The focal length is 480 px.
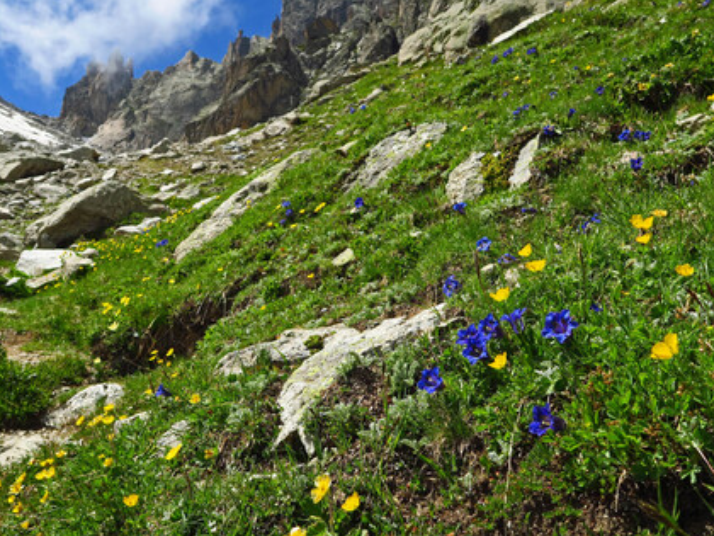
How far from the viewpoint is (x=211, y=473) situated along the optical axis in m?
3.64

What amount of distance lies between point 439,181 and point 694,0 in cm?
725

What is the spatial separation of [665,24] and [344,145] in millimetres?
7287

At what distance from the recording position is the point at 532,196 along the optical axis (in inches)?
233

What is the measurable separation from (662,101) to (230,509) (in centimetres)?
741

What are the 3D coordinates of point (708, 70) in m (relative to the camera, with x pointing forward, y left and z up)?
(6.76, -4.74, 2.67)

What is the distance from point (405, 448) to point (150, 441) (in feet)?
8.17

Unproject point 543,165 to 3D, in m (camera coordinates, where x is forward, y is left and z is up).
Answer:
(6.25, -2.36, 1.30)

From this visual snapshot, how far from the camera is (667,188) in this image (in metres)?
4.67

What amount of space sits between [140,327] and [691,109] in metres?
8.88

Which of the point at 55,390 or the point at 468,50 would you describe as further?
the point at 468,50

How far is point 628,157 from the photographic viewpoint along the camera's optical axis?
569 cm

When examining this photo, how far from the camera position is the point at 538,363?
303cm

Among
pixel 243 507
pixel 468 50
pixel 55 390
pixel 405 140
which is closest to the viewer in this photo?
pixel 243 507

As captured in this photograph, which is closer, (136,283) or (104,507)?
(104,507)

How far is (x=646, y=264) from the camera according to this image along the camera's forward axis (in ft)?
11.5

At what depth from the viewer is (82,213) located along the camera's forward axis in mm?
16901

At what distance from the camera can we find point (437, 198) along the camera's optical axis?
7470mm

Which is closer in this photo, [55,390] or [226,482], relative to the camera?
[226,482]

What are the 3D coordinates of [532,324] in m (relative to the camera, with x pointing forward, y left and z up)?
(3.27, -1.16, -0.37)

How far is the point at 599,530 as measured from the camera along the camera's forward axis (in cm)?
229

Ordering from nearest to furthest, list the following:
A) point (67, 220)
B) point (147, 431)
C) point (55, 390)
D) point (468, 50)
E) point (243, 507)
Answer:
1. point (243, 507)
2. point (147, 431)
3. point (55, 390)
4. point (67, 220)
5. point (468, 50)

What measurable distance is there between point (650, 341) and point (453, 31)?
4230 centimetres
